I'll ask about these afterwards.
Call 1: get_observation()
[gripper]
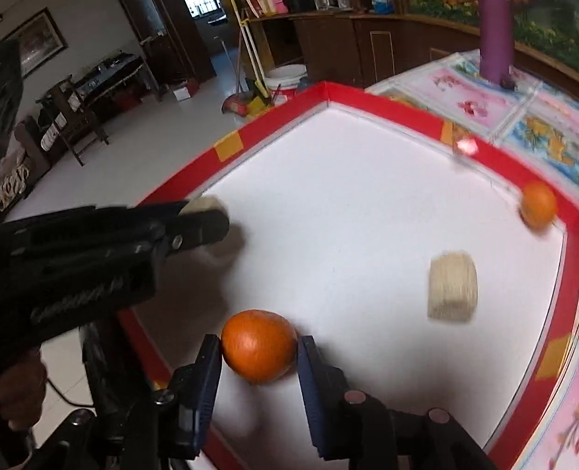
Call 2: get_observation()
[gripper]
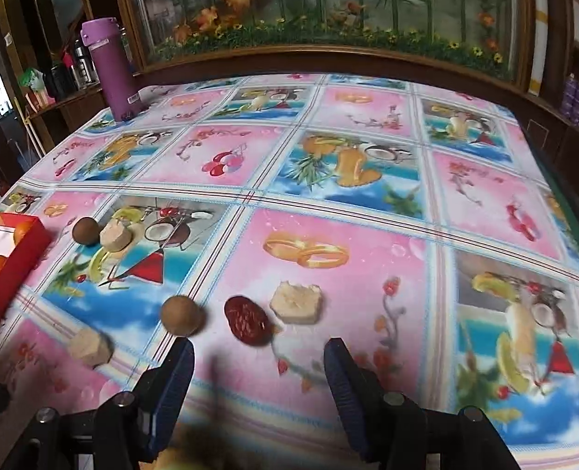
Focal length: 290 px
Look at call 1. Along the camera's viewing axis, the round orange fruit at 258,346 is 11 cm out.
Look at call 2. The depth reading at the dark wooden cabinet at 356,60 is 94 cm.
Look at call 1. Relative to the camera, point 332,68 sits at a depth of 135 cm.
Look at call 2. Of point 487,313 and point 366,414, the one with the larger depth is point 487,313.
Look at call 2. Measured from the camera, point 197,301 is 15 cm away.
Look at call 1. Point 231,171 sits 23 cm from the camera.
